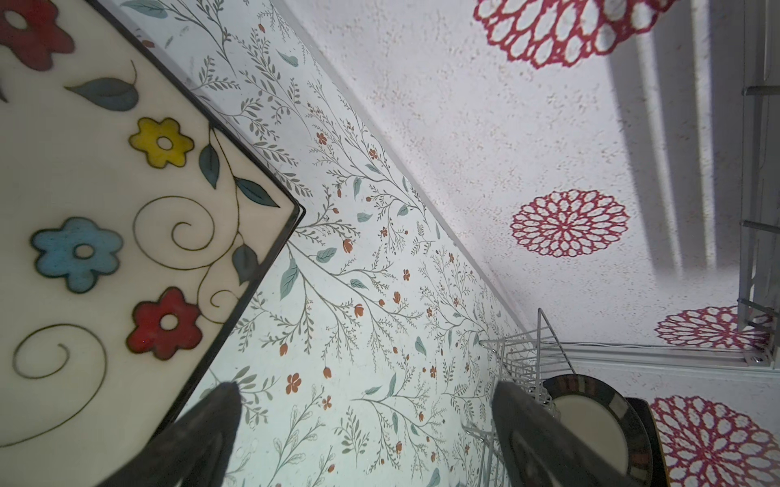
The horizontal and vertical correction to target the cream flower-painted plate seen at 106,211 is 15.3 cm to the left and 3.0 cm up.
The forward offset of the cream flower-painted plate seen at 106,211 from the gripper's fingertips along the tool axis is 9.3 cm.
